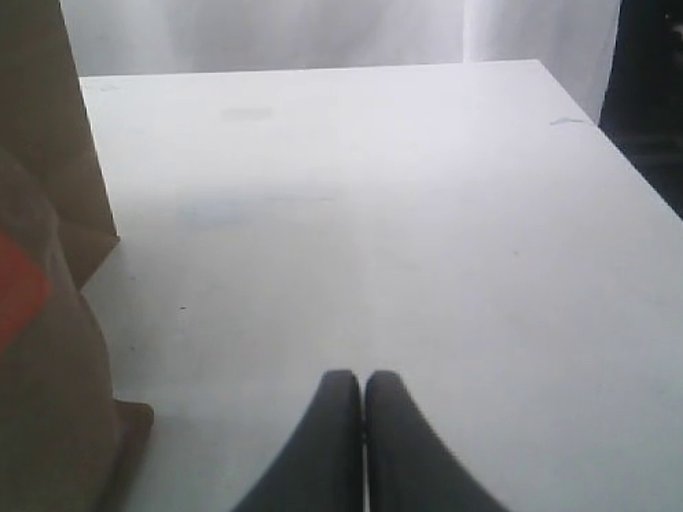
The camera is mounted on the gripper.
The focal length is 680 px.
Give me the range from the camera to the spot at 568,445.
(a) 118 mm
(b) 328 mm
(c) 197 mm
(b) 328 mm
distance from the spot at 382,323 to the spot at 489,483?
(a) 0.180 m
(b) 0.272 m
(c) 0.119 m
(c) 0.119 m
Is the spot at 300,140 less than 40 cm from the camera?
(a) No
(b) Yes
(a) No
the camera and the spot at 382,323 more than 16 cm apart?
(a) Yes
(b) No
(a) Yes
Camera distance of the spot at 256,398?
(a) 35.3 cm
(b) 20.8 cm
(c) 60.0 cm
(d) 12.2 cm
(a) 35.3 cm
